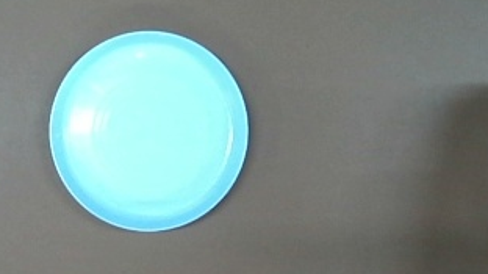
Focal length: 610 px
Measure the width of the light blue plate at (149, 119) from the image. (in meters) 0.185 meters
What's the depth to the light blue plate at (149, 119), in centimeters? 57.9 centimeters
